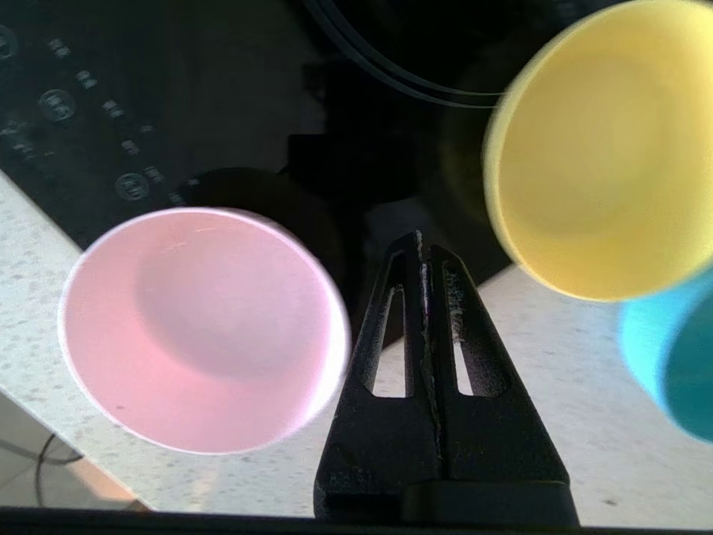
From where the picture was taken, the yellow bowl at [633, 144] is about 8.8 in away.
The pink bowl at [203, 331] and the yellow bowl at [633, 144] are 9.3 in apart.
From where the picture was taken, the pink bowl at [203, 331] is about 10.4 in away.
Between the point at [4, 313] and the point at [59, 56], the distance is 5.4 in.
